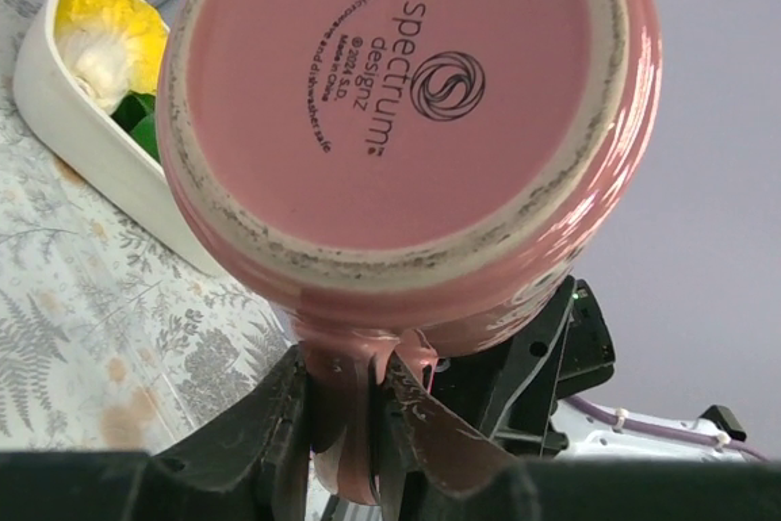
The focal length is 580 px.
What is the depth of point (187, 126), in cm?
9.7
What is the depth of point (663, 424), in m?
0.471
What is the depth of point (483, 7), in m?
0.091
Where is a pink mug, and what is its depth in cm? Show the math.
Location: (409, 96)
Edges: (192, 228), (596, 228)
Apparent span = 596 − 192 = 404 px
True span ≈ 6.4 cm
Distance from the camera = focal length × true span ÷ apparent span = 580 × 6.4 ÷ 404 = 9.2 cm
